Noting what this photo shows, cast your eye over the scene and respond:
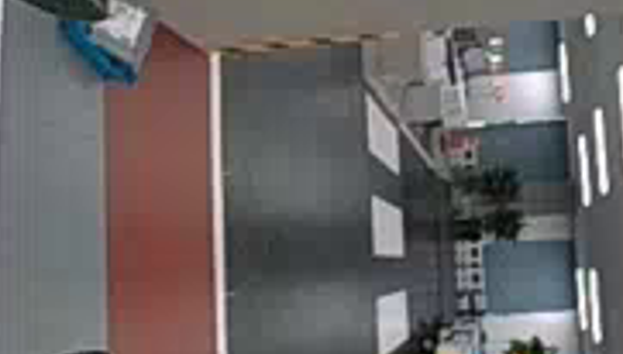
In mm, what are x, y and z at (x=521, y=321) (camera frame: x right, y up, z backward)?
(3264, -2242, -11272)

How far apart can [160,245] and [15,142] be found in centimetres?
82.4

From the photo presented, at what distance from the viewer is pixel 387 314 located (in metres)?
7.30

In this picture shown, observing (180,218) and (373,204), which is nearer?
(180,218)

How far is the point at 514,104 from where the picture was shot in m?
11.56

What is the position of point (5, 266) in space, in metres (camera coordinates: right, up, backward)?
(-0.707, -0.210, -1.830)

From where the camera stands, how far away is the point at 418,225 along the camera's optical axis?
10241mm

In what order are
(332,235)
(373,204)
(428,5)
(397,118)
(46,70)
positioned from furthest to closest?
(397,118) > (373,204) > (332,235) > (428,5) > (46,70)

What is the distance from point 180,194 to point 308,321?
1.86 m

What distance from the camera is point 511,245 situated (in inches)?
449.95

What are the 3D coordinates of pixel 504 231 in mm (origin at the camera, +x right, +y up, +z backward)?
(3045, -866, -11492)

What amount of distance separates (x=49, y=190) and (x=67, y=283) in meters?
0.26

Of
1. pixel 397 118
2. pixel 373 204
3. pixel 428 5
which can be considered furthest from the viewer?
pixel 397 118

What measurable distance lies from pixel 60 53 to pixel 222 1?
63.7 cm

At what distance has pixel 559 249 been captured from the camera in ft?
36.68

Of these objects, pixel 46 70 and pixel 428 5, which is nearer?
pixel 46 70

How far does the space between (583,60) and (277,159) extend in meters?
7.72

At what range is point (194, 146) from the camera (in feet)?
9.79

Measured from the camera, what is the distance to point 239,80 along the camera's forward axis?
3556 mm

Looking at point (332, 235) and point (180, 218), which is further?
point (332, 235)

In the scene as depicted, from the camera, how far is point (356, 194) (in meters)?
6.16

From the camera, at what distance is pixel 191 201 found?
2.92 meters

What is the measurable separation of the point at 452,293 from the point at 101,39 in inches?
398.04
